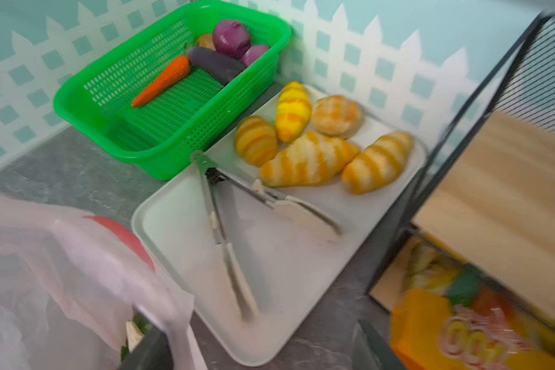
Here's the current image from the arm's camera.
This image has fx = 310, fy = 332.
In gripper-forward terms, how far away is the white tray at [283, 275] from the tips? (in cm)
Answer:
Approximately 22.4cm.
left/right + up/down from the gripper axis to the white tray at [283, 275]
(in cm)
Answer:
You'd move 3.0cm to the right and 19.8cm down.
